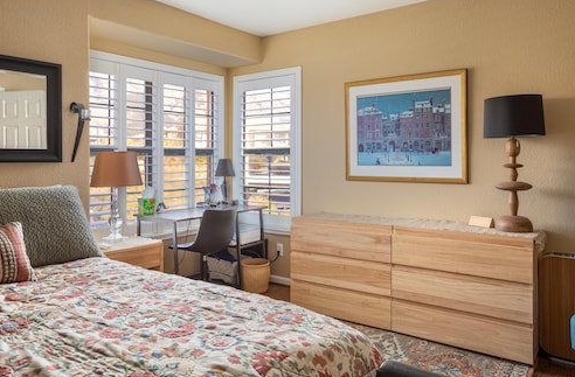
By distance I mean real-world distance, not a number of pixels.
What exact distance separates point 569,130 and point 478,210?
803 mm

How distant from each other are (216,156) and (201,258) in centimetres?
122

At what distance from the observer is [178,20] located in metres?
3.80

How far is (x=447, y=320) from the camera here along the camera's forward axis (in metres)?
3.17

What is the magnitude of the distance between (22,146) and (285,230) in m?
2.52

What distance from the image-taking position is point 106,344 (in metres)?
1.36

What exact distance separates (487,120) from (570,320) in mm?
1341

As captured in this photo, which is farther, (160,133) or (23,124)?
(160,133)

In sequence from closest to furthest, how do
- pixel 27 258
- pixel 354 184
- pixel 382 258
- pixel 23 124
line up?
pixel 27 258
pixel 23 124
pixel 382 258
pixel 354 184

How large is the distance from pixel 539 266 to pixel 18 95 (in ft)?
11.7

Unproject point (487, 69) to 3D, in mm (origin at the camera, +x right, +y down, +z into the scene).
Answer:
(1487, -885, 3451)

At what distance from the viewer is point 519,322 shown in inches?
114

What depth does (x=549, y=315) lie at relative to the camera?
3.03 m

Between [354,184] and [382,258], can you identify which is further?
[354,184]

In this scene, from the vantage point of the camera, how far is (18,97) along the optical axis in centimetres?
279

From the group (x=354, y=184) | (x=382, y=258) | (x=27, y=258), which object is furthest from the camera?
(x=354, y=184)

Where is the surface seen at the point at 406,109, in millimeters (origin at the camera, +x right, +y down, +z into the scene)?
(974, -653, 3787)

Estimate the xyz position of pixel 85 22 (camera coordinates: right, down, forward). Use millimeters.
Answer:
(-1416, -1164, 3135)

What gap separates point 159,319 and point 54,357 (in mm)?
390

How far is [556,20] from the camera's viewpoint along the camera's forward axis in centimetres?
318

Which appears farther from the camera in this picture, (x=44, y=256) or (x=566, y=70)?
(x=566, y=70)

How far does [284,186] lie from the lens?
4.56 m

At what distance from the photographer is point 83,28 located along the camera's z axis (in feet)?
10.2
